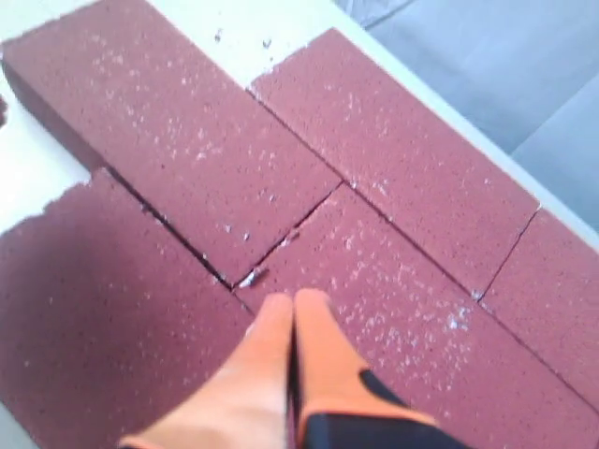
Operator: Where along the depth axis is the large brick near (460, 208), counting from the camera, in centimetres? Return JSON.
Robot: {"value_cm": 36.2}
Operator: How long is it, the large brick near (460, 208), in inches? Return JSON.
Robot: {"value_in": 9.2}
